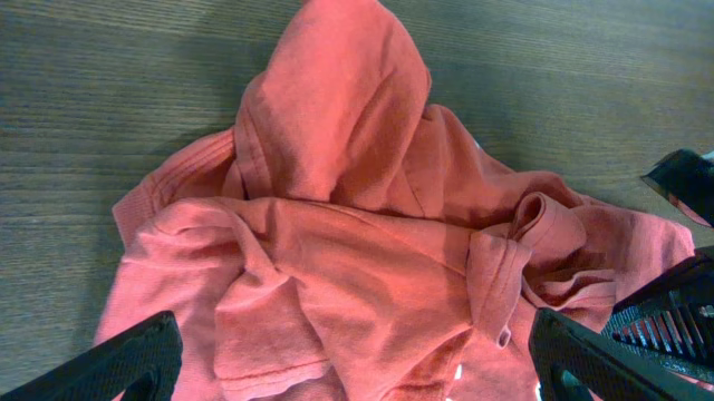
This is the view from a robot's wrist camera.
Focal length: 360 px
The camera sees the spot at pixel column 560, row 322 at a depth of 8.3 centimetres.
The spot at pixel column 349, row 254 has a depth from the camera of 18.0 centimetres.
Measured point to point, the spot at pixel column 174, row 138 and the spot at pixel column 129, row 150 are 2.2 centimetres apart.
